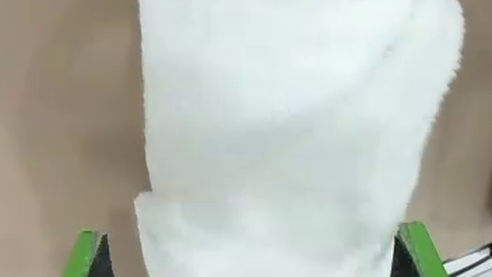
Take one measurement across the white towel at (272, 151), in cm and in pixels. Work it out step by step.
Real size ≈ 7.1 cm
Edge pixels: (146, 150), (423, 153)
Size in the image = sqrt((423 - 146)^2 + (153 - 150)^2) = 277 px
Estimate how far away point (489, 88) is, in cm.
22.2
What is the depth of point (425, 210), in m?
0.254
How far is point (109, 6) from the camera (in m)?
0.158
